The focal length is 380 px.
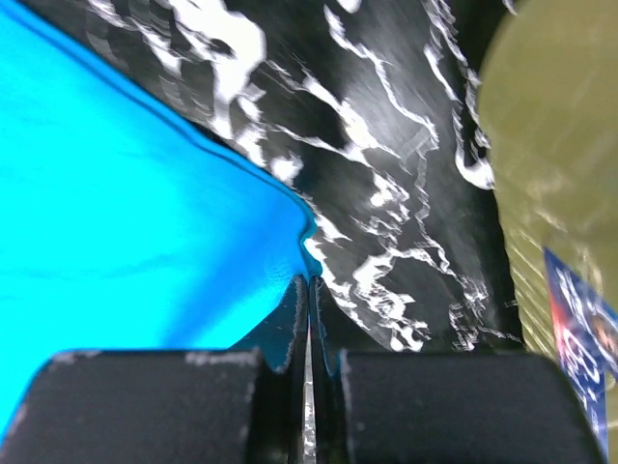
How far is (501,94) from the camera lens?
14.2 centimetres

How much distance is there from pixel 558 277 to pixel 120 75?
0.187 metres

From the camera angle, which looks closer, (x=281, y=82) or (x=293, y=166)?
(x=281, y=82)

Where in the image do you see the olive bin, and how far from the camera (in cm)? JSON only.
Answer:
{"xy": [560, 145], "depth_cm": 10.8}

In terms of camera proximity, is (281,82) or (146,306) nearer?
(281,82)

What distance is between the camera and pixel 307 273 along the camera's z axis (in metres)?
0.210

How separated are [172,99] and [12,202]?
0.098 m

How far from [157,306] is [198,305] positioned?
0.078ft

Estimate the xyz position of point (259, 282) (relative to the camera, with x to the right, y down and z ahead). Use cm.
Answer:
(-3.0, 2.6, 21.2)

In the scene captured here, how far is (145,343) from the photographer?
0.774 ft

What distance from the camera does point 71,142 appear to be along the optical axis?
0.552ft

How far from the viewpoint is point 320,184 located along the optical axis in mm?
187

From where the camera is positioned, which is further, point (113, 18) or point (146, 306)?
point (146, 306)

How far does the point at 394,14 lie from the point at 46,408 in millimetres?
165

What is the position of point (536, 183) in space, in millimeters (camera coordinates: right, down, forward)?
(72, -17, 121)

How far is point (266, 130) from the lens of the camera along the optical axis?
0.172 metres

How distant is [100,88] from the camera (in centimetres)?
15.7

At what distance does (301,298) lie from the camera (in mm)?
118
